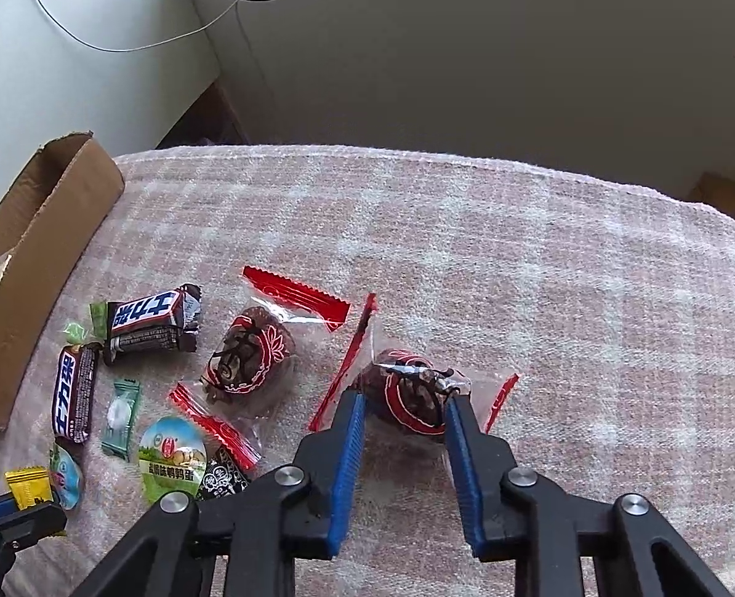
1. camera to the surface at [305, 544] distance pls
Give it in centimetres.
About 6.4 cm.
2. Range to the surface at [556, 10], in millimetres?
Close to 360 mm.
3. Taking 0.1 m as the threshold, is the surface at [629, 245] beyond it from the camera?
Yep.
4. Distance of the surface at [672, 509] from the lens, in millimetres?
Maybe 109 mm.
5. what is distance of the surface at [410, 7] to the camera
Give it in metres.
The depth is 0.432 m.
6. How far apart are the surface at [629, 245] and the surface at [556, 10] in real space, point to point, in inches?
About 16.8 in, straight-line.
